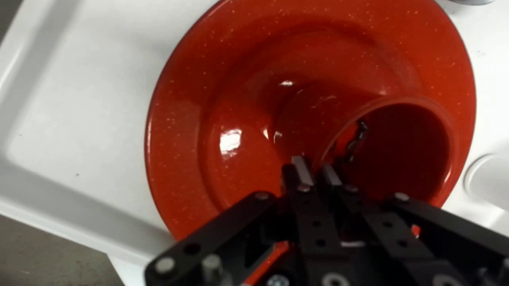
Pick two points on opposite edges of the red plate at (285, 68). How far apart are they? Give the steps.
Actual size ≈ 24.5 cm
Opposite edges: (147, 126), (473, 85)
Size in the image = sqrt((473 - 147)^2 + (126 - 85)^2) = 329 px
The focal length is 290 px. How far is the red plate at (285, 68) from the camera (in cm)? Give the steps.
Depth = focal length * actual size / size in the image = 290 * 24.5 / 329 = 21.6 cm
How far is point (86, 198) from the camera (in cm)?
22.9
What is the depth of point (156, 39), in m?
0.203
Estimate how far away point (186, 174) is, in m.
0.219
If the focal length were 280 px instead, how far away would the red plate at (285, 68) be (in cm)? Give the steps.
Depth = focal length * actual size / size in the image = 280 * 24.5 / 329 = 20.9 cm
